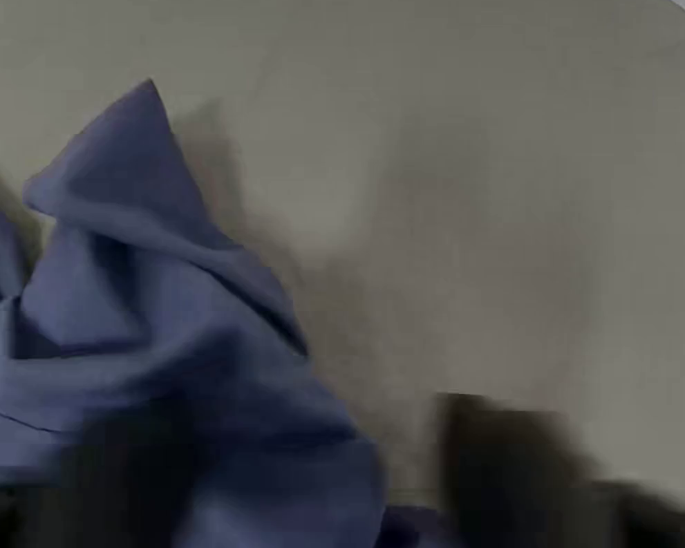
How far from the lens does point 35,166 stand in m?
0.150

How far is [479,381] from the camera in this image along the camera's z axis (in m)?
0.149

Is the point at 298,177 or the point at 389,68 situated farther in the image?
the point at 389,68

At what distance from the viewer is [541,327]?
0.158 m

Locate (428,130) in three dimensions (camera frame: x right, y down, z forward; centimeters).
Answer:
(4.3, -7.0, 18.2)

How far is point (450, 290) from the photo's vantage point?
159 millimetres

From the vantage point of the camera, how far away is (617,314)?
0.164 meters

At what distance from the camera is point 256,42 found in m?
0.188

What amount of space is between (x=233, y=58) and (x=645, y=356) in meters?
0.265

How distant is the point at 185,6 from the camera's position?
0.193 meters

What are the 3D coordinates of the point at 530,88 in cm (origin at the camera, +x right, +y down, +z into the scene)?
(11.6, -10.8, 20.2)

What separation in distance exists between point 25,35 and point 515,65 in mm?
332

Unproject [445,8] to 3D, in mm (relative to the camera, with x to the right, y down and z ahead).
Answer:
(72, -177, 219)

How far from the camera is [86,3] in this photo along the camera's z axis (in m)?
0.188

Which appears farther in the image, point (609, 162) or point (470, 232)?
point (609, 162)

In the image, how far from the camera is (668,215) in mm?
188

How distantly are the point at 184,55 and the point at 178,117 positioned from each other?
45 mm

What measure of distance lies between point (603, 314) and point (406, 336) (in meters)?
0.101

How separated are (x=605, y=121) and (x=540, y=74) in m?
0.053

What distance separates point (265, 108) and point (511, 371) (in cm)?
16.2
